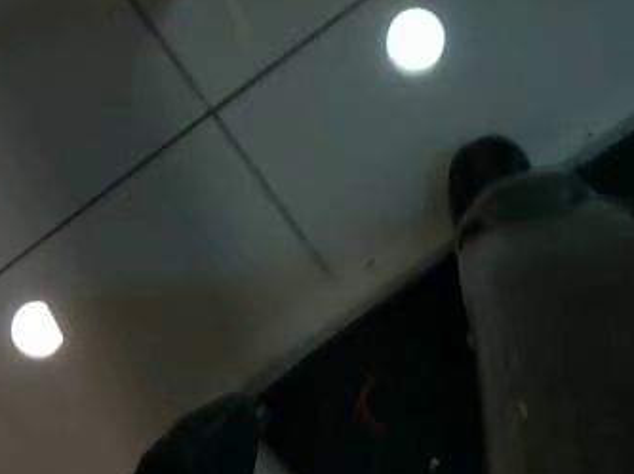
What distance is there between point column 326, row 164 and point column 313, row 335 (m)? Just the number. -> 0.148
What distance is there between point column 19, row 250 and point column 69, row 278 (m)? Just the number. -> 0.049
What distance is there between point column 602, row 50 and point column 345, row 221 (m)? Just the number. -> 0.249
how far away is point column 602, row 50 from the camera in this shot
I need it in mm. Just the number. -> 608
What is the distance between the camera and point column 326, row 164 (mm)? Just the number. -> 657
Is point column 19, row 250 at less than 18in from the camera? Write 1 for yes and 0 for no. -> 0
